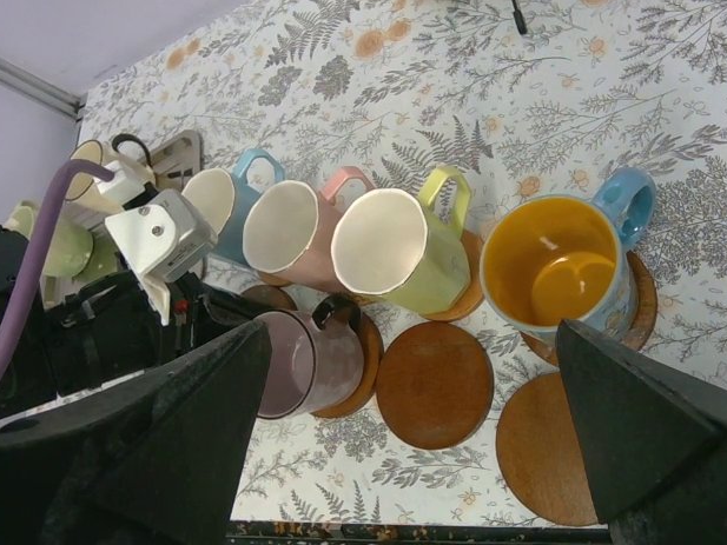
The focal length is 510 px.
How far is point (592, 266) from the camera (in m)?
0.395
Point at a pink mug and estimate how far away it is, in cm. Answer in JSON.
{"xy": [317, 359], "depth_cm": 40.2}
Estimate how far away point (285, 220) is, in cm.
44.6
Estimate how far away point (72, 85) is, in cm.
92.8
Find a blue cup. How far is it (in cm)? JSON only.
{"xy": [220, 192], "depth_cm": 48.2}
